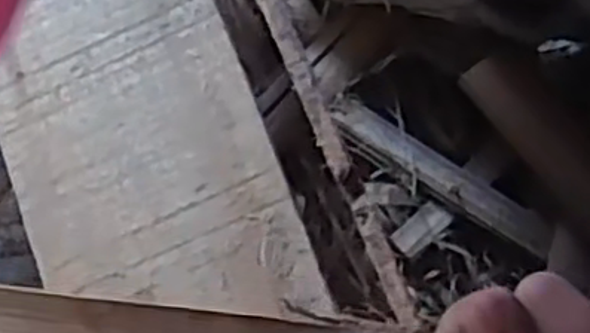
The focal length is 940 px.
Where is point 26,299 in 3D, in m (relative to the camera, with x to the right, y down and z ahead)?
(-0.069, 0.034, 0.245)

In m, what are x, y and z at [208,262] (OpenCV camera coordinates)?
(-0.029, 0.033, 0.321)

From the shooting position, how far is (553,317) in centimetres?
26.9

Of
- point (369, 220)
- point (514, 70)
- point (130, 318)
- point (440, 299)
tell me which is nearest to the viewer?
point (130, 318)

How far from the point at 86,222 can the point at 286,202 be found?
71 mm

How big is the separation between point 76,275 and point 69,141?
48 millimetres

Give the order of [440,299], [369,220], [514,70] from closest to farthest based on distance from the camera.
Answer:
[369,220]
[514,70]
[440,299]

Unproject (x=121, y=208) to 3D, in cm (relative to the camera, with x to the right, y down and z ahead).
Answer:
(-6.1, 1.5, 33.0)

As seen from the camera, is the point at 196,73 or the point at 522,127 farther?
the point at 522,127

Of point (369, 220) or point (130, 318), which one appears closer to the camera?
point (130, 318)

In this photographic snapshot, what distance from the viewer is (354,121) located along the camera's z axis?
2.233 ft

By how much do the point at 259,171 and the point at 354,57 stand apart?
38.3 centimetres

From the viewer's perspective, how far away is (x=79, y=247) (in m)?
0.330

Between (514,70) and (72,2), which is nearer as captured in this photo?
(72,2)

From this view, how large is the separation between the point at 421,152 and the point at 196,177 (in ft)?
1.218

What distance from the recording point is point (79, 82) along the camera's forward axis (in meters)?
0.341

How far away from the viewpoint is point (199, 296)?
31.8 centimetres

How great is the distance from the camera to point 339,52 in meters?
0.691

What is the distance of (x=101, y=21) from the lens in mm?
345

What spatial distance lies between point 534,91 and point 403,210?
0.134 metres

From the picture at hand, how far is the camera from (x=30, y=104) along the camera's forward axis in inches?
13.52

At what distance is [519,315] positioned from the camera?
0.263 metres

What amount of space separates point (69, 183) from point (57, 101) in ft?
0.102
